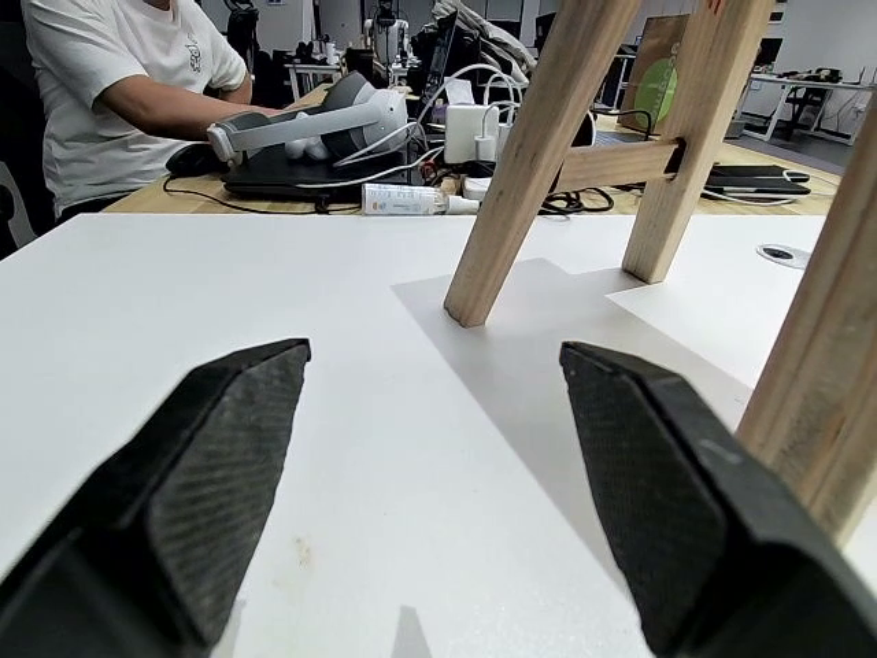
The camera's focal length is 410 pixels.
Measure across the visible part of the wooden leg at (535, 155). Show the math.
Physical size ~ 3.3 cm
Opposite edges: (509, 142), (559, 167)
Size in pixels = sqrt((559 - 509)**2 + (167 - 142)**2) = 56 px
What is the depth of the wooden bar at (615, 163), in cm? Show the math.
Physical size ~ 2.5 cm
Opposite edges: (614, 145), (617, 183)
Size in pixels = sqrt((617 - 614)**2 + (183 - 145)**2) = 38 px
Distance from the camera = focal length * physical size / size in pixels = 410 * 2.5 / 38 = 27.0 cm
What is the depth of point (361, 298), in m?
0.334
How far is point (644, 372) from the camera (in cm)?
7.1
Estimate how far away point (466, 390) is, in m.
0.246
